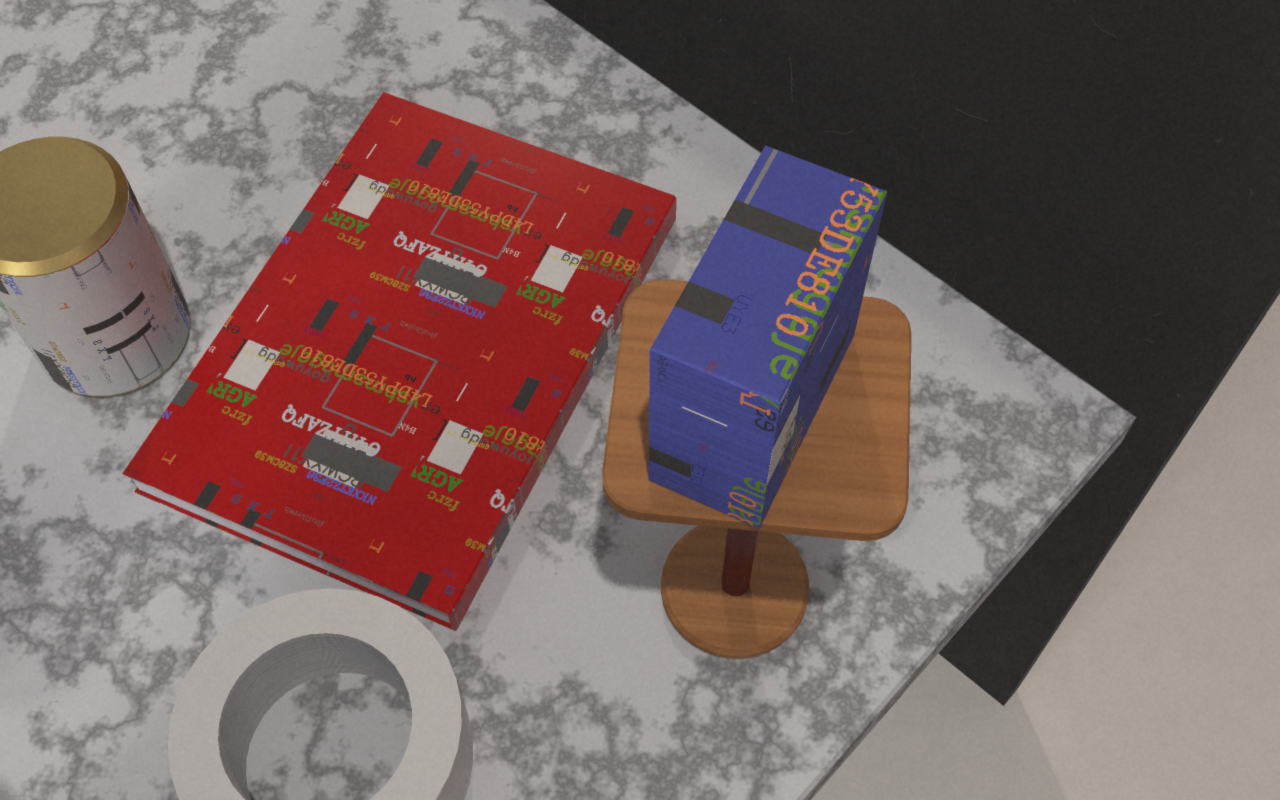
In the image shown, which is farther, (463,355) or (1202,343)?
(1202,343)

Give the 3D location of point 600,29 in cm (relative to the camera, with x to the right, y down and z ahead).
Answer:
(-2.8, -26.2, 107.3)

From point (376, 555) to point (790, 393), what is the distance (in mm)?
283

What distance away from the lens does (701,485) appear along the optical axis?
0.494 metres

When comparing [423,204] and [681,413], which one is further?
[423,204]

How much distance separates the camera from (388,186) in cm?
76.2

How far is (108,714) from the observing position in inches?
25.53

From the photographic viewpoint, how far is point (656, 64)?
1.051 m

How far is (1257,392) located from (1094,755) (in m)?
0.428

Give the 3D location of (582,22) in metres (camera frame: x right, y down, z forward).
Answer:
(-0.041, -0.270, 1.084)

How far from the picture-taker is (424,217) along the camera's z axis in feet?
2.470

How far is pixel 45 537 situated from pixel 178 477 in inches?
2.71

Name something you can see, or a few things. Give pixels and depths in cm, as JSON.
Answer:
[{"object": "can", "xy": [85, 269], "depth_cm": 64.1}]

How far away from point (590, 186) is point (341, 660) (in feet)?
0.879

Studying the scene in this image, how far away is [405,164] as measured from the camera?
0.769 m

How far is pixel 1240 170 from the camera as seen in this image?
738mm

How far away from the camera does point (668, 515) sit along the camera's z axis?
1.657ft

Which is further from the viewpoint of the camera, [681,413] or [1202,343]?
[1202,343]
